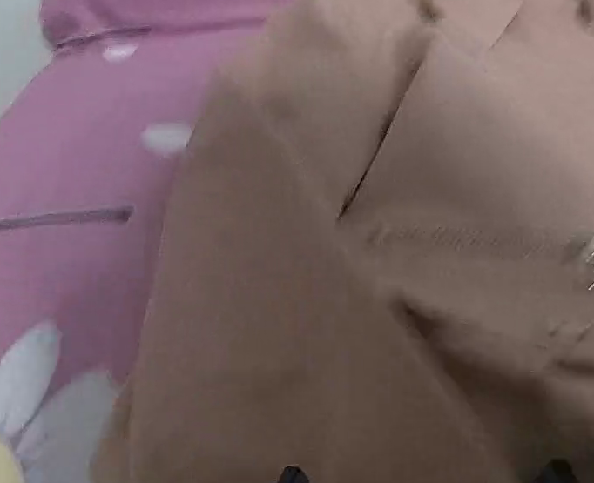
> I need to know: is the spot at (x=101, y=134) over 0.22 m from the camera? Write 1 for yes and 0 for no.
1
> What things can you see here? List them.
A brown garment, patterned fabric, dark gripper tips
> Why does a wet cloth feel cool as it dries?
Evaporating water carries heat away from the cloth.
> Estimate the camera's range to the spot at (x=104, y=197). Reply in plain English.
That's 0.280 m.
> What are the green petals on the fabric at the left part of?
The petals are white, and look like a flower's.
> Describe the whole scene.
A brown piece of clothing with seams and folds lies loosely over a pinkish-purple fabric. The fabric underneath has white petal shapes and dark lines printed on it. Two small dark tips, likely from the gripper, show at the bottom edge.
> At what distance from the camera does the spot at (x=181, y=336) appear? Reply in plain English.
The spot at (x=181, y=336) sits about 0.149 m away.
> What's the z-distance of the pink bedsheet at (x=88, y=161) from the camera? Reply in plain English.
Estimated at 0.311 m.
